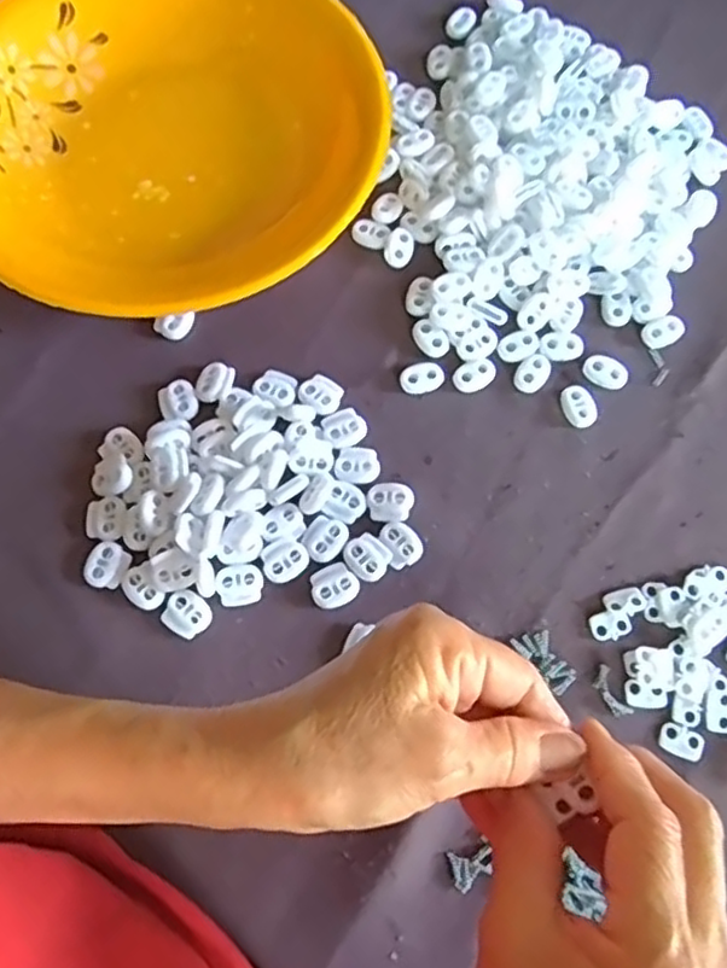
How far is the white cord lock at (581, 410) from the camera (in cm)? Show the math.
Endpoints: (578, 385), (578, 429)
True span ≈ 2.2 cm
Span in pixels = 429 - 385 = 44 px
Focal length ≈ 760 px
Depth = focal length · true span / span in pixels = 760 · 2.2 / 44 = 38.0 cm
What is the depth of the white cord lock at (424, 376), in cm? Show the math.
Endpoints: (398, 378), (445, 378)
True span ≈ 2.4 cm
Span in pixels = 445 - 398 = 47 px
Depth = focal length · true span / span in pixels = 760 · 2.4 / 47 = 38.8 cm
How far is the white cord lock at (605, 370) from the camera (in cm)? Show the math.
Endpoints: (581, 372), (628, 372)
True span ≈ 2.4 cm
Span in pixels = 628 - 581 = 47 px
Depth = focal length · true span / span in pixels = 760 · 2.4 / 47 = 38.8 cm
